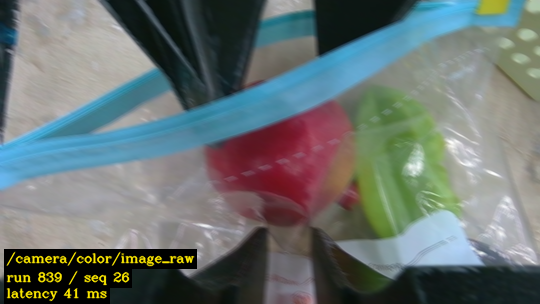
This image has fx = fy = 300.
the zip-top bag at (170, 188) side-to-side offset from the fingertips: 7.4 centimeters to the left
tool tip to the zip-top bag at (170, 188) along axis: 3.9 centimeters
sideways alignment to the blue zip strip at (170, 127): 3.1 centimeters to the left
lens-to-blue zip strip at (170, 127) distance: 7.9 centimeters
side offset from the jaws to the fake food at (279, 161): 0.3 centimeters to the left
